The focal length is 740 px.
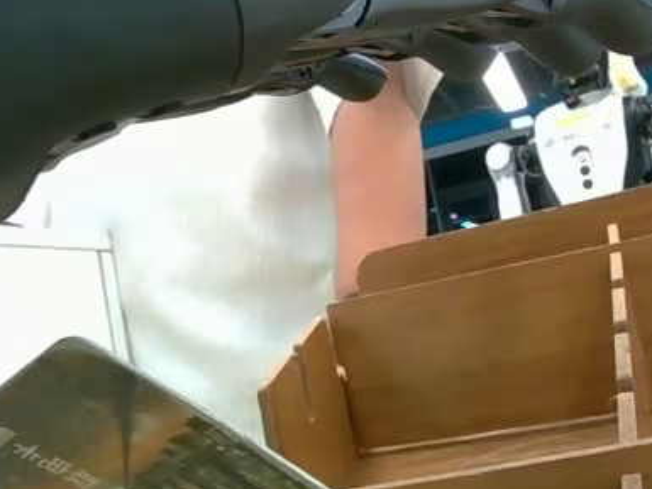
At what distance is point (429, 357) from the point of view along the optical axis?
8.76 inches

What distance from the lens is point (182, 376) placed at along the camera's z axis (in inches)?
28.33

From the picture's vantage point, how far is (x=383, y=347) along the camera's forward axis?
0.228 metres

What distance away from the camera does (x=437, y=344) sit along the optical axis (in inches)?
8.72
